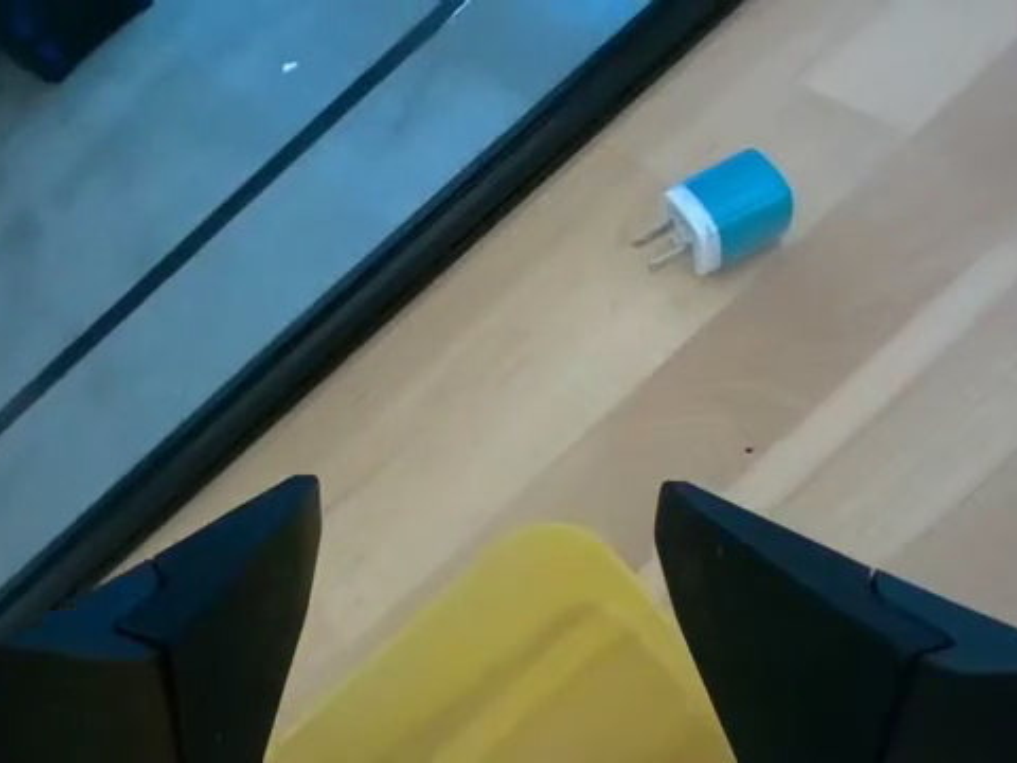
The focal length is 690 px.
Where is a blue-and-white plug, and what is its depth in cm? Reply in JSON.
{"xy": [725, 206], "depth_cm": 23.3}
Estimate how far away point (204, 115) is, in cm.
184.7
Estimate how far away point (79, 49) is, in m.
2.19
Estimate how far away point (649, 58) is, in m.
0.30
